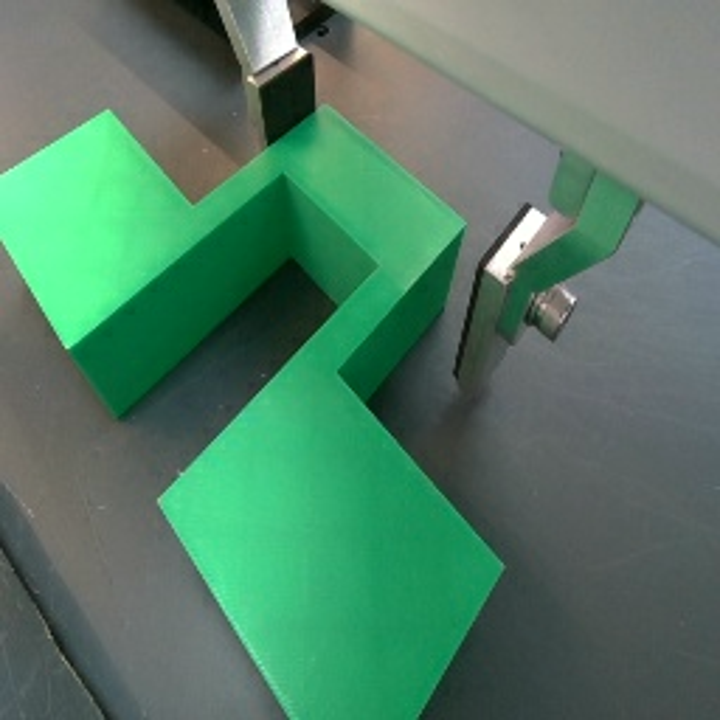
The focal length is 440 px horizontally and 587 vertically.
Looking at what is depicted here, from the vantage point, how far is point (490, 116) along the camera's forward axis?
200 mm

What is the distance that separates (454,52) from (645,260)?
5.38 inches

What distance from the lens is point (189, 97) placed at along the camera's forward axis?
0.200 m

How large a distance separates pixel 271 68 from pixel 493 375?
0.109 metres

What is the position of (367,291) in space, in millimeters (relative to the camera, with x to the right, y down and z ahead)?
(5, -16, 136)

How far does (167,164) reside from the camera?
0.596ft

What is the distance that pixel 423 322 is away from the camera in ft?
0.477

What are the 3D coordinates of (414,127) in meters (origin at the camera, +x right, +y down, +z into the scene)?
(0.028, -0.077, 0.195)

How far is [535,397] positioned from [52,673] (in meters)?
0.140

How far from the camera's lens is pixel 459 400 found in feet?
0.457

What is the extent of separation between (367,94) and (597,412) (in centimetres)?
14.3

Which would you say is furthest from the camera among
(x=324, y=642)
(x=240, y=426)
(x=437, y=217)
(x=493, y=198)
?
(x=493, y=198)

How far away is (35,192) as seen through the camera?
14.7 centimetres

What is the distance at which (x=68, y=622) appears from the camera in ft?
0.364

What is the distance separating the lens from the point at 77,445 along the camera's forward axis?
13.1 centimetres

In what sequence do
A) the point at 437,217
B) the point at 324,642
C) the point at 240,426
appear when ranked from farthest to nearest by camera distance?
the point at 437,217
the point at 240,426
the point at 324,642

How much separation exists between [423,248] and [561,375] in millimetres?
55

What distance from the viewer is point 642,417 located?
139mm

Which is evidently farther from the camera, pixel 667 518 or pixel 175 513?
pixel 667 518

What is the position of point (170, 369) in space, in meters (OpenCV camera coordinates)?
(-0.059, 0.003, 0.141)

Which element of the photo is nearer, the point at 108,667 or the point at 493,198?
the point at 108,667

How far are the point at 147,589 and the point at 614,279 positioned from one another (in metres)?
0.172

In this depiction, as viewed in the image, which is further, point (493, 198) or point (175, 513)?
point (493, 198)
